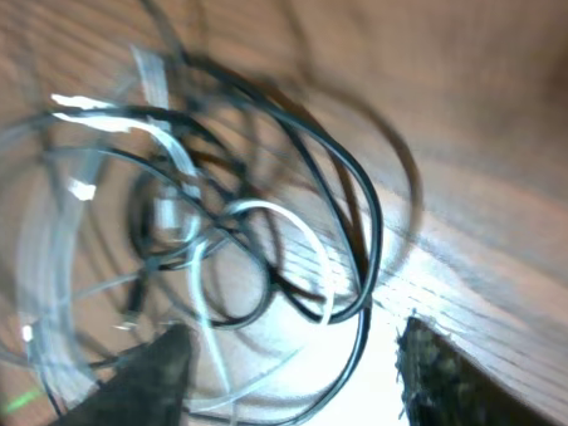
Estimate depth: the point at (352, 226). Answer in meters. About 0.180 m.
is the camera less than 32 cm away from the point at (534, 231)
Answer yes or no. Yes.
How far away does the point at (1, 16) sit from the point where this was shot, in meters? It's roughly 0.286 m from the lens.
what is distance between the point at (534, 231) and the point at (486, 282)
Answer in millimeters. Just about 26 mm.
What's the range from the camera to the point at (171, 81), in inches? Roughly 8.5 in.
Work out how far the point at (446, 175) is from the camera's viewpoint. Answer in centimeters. I'd estimate 15.6 cm.
